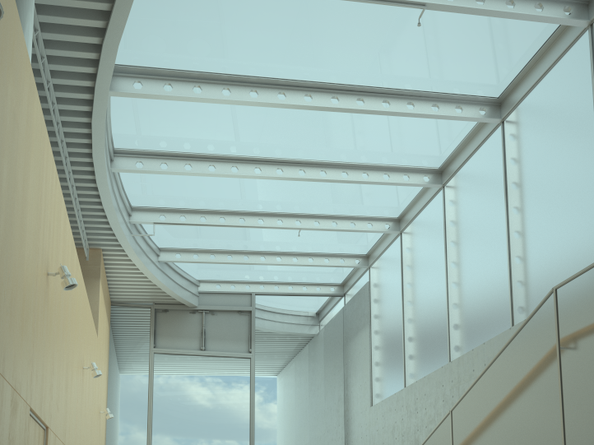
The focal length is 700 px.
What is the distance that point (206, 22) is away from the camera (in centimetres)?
740

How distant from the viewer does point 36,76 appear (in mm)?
7156

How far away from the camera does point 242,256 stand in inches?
512

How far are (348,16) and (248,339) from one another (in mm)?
8099

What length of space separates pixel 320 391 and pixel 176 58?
26.4ft

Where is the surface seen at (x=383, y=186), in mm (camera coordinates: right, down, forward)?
(1278, -498, 10836)

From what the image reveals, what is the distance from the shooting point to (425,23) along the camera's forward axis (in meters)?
7.58

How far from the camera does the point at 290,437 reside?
13.5 metres

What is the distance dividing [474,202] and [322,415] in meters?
6.30

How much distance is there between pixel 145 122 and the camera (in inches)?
351

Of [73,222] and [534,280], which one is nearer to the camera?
[534,280]

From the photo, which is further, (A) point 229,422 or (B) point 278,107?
(A) point 229,422

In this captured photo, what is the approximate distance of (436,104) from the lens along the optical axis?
8758 millimetres

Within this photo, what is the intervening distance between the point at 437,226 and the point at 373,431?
3945mm

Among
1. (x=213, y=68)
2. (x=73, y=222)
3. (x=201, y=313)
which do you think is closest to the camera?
(x=213, y=68)

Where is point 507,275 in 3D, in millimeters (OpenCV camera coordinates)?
(2414, 591, 8137)

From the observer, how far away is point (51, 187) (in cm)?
577

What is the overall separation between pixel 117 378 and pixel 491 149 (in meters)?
8.14

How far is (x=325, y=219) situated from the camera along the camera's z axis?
462 inches

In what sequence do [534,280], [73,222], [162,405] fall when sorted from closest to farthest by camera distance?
[534,280]
[73,222]
[162,405]

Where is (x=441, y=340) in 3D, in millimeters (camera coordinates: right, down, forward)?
(2019, 1588, 9705)

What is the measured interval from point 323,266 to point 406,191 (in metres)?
2.86

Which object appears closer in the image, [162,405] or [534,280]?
[534,280]
